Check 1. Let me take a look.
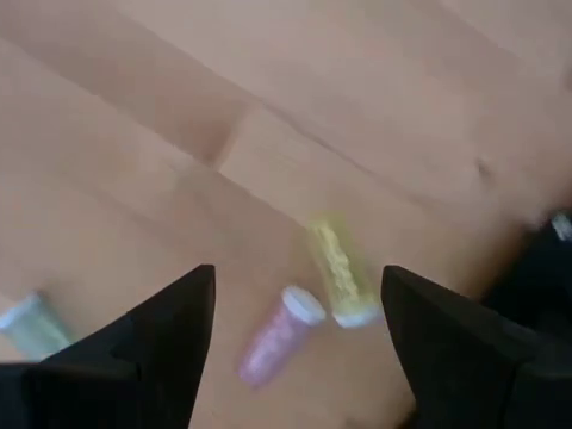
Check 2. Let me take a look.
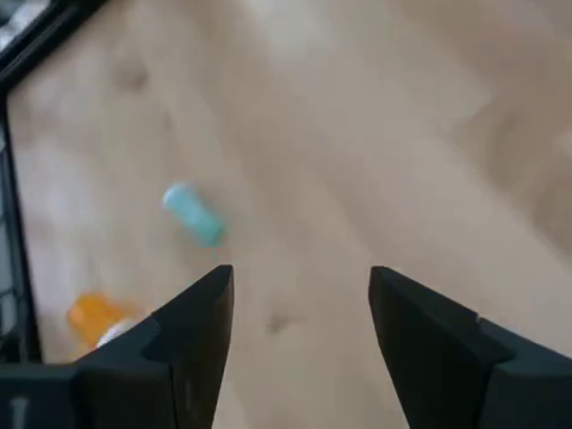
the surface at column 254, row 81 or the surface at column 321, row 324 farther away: surface at column 254, row 81
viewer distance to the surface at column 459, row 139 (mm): 289
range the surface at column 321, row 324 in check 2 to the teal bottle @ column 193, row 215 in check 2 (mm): 147
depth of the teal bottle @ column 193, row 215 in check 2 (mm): 344
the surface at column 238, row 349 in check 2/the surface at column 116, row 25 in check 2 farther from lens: surface at column 116, row 25 in check 2
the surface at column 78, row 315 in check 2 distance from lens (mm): 329
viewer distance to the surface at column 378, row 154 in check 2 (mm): 309
